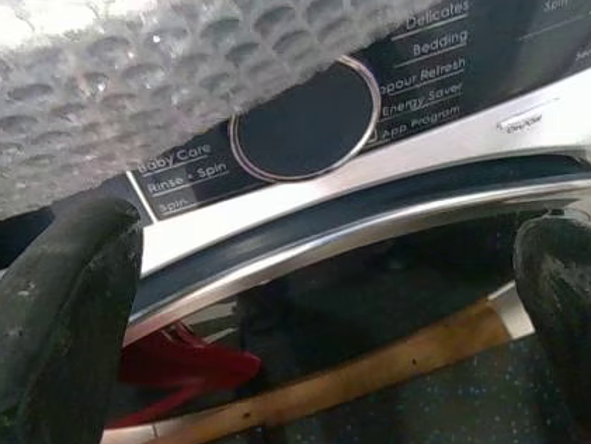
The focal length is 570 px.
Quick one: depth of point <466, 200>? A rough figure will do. 27 centimeters or so.
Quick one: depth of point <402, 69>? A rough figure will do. 19 centimeters or so.
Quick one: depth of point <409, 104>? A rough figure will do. 21 centimeters or so.
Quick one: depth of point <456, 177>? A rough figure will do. 27 centimeters or so.
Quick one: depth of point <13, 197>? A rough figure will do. 14 centimeters or so.
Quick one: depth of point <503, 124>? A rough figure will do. 25 centimeters or so.
